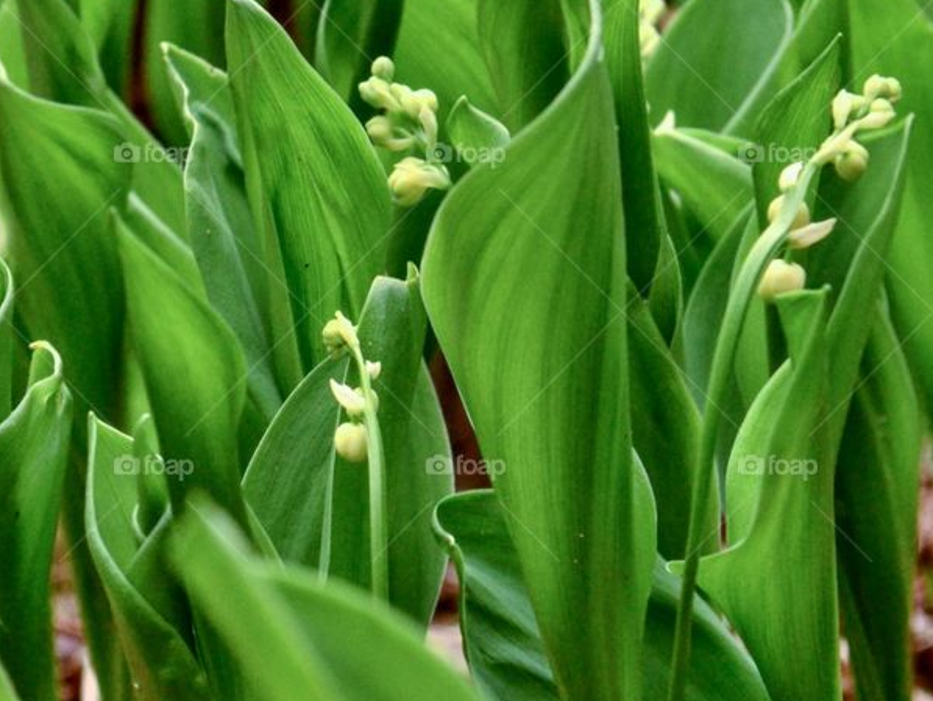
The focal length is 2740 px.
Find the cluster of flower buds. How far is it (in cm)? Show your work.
Location: (840, 163)
Edge pixels: (762, 297), (882, 77)
Size in the image = sqrt((882 - 762)^2 + (297 - 77)^2) = 251 px
Physical size: about 4.2 cm
Distance = focal length * physical size / size in the image = 2740 * 4.2 / 251 = 45.8 cm
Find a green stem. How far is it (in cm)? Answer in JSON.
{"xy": [699, 542], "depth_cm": 45.9}
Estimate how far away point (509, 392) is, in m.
0.454
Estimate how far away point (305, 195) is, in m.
0.526
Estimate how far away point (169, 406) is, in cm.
49.3
